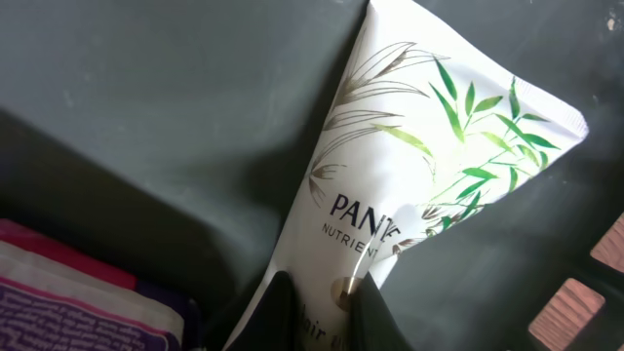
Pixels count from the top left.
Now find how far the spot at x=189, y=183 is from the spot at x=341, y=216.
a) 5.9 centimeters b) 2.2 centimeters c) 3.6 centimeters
a)
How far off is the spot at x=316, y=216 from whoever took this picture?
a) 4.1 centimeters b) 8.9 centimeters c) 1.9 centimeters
b)
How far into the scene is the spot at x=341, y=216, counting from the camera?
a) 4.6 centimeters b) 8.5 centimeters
b)
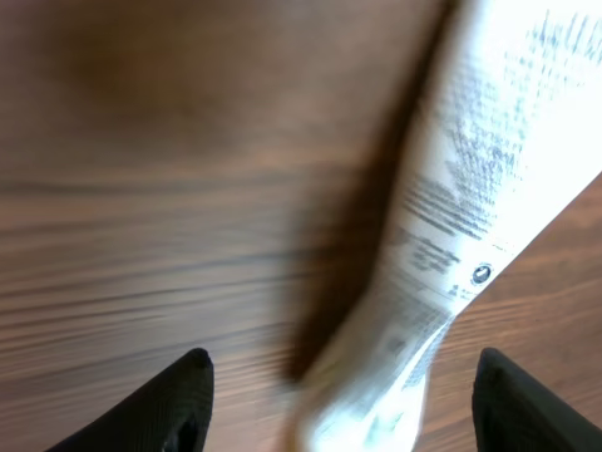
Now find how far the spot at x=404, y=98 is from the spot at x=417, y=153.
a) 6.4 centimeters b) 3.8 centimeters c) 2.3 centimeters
c)
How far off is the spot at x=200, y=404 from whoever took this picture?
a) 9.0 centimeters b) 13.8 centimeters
a)
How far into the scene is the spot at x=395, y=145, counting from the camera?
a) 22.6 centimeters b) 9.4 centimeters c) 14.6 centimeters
c)
